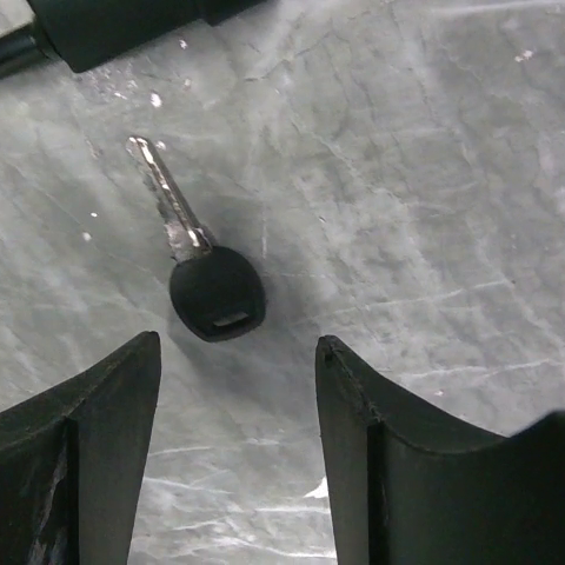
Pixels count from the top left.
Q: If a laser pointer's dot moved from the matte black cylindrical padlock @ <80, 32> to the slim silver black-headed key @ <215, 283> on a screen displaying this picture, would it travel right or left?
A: right
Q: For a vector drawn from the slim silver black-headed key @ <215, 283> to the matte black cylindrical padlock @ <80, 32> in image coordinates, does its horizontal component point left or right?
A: left
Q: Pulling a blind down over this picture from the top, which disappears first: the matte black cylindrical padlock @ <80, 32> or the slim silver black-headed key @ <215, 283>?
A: the matte black cylindrical padlock
